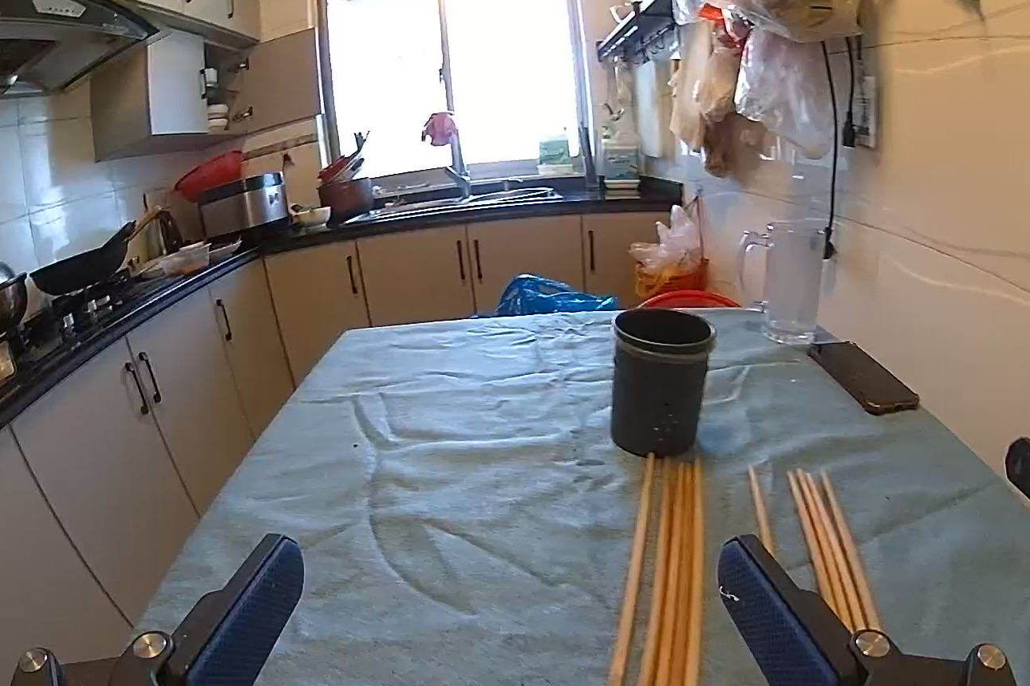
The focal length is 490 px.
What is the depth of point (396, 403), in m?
0.492
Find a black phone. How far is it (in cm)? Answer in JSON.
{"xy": [864, 374], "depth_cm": 45.8}
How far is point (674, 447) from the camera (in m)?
0.376
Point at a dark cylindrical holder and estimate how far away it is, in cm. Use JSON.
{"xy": [660, 384], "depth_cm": 34.9}
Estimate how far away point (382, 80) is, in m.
1.786
